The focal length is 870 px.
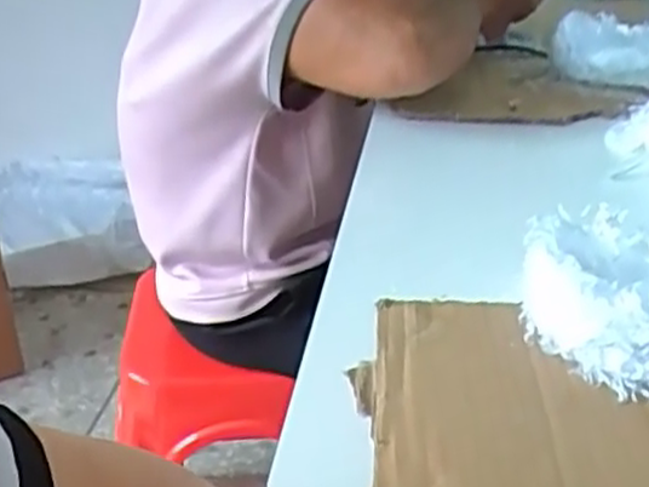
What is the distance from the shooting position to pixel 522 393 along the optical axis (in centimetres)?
39.5

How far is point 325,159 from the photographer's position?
0.853 metres

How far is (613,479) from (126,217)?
86.80 inches

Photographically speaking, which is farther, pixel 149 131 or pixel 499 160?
pixel 149 131

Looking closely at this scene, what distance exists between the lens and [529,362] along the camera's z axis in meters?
0.418

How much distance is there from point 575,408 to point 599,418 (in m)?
0.011

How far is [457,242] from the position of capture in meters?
0.761

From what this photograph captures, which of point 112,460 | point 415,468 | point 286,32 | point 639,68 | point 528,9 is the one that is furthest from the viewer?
point 528,9

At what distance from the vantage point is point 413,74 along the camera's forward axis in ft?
2.394

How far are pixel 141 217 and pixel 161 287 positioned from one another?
3.43 inches

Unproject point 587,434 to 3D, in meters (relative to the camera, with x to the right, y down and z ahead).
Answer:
(0.113, 0.082, 0.373)

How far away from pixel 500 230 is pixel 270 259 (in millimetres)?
280

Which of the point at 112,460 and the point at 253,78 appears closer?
the point at 112,460

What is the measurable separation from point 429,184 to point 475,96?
10.9 cm

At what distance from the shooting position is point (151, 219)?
93.6 centimetres

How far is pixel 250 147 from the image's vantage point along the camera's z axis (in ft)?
2.781

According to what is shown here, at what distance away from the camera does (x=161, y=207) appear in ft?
3.019

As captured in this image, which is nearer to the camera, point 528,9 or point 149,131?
point 149,131

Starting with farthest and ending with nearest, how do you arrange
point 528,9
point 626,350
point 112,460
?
point 528,9 > point 626,350 > point 112,460

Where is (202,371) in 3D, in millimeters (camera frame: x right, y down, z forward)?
(-140, 147, 1006)

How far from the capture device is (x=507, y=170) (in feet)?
2.394

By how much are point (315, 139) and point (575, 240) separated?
40.9 cm

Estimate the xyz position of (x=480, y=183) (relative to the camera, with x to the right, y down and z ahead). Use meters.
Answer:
(0.132, -0.051, 0.731)
